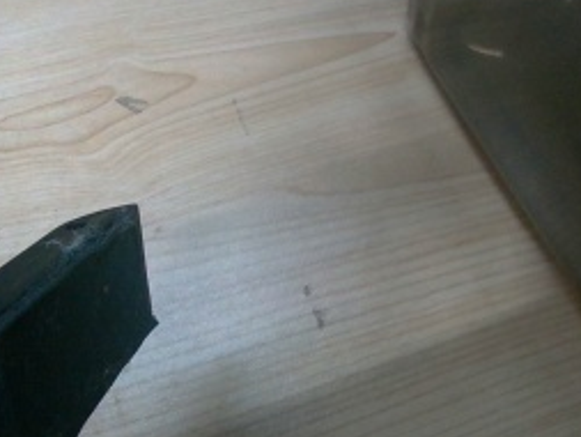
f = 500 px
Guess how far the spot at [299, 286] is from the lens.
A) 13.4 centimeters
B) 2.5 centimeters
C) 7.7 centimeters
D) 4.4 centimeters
A

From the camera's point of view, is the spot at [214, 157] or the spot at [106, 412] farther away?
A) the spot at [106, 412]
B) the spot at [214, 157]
B

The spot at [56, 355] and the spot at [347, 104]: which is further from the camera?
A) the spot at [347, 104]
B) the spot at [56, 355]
A

